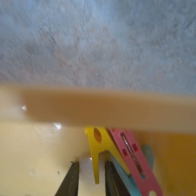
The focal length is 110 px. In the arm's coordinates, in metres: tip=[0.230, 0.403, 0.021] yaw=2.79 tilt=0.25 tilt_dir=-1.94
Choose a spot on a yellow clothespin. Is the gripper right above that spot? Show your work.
Yellow clothespin: pixel (99, 144)
Going straight down, the gripper lands at: (93, 165)
Gap right in the picture ≈ 0.005 m
Gap up in the picture ≈ 0.024 m
Picture right, in the arm's axes = (cos(yaw), sin(yaw)) = (cos(2.79), sin(2.79)) = (-0.939, 0.344)
Picture up, in the arm's axes = (-sin(yaw), cos(yaw)) = (-0.344, -0.939)
Move = gap right × picture right + gap up × picture up = 0.005 × (-0.939, 0.344) + 0.024 × (-0.344, -0.939) = (-0.013, -0.021) m
New position = tip + move = (0.230, 0.403) + (-0.013, -0.021) = (0.217, 0.382) m
Length of the move = √((-0.013)² + (-0.021)²) = 0.025 m
Lined up (within 0.02 m)? 0.025 ≥ 0.02, so no
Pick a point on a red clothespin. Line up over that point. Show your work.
Red clothespin: pixel (133, 152)
Going straight down, the gripper lands at: (93, 165)
Gap right in the picture ≈ 0.028 m
Gap up in the picture ≈ 0.023 m
Picture right, in the arm's axes = (cos(yaw), sin(yaw)) = (cos(2.79), sin(2.79)) = (-0.939, 0.344)
Picture up, in the arm's axes = (-sin(yaw), cos(yaw)) = (-0.344, -0.939)
Move = gap right × picture right + gap up × picture up = 0.028 × (-0.939, 0.344) + 0.023 × (-0.344, -0.939) = (-0.034, -0.012) m
New position = tip + move = (0.230, 0.403) + (-0.034, -0.012) = (0.196, 0.391) m
Length of the move = √((-0.034)² + (-0.012)²) = 0.036 m
Lined up to begin with (within 0.02 m)? 0.036 ≥ 0.02, so no
